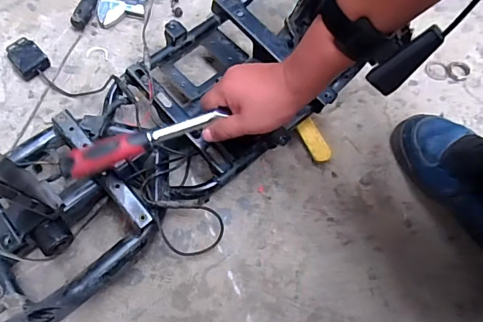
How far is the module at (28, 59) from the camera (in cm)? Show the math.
Edge pixels: (14, 41), (39, 75)
Actual span ~ 6.7 cm
Apparent span = sqrt((39 - 14)**2 + (75 - 41)**2) = 42 px
Focal length ~ 420 px
Depth = focal length * actual span / apparent span = 420 * 6.7 / 42 = 67.0 cm
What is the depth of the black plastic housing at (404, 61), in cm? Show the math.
Edge pixels: (373, 87), (442, 31)
Actual span ~ 8.2 cm
Apparent span = sqrt((442 - 373)**2 + (87 - 31)**2) = 89 px
Depth = focal length * actual span / apparent span = 420 * 8.2 / 89 = 38.7 cm
